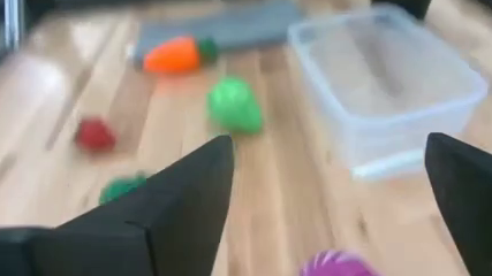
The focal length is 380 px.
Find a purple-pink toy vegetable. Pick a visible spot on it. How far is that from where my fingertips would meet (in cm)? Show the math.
Where the fingertips would meet: pixel (331, 147), depth ~ 10.9 cm
Purple-pink toy vegetable: pixel (335, 270), depth ~ 22.8 cm
Ahead = object depth - fingertip depth = 22.8 - 10.9 = 11.9 cm
Right of the fingertips ~ 1.4 cm
Down from the fingertips ~ 9.6 cm
Distance = sqrt(ahead**2 + right**2 + down**2) = sqrt(11.9**2 + 1.4**2 + 9.6**2) = 15.4 cm
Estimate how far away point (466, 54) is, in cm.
48.0
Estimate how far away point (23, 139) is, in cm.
39.2
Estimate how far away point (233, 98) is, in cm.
36.5
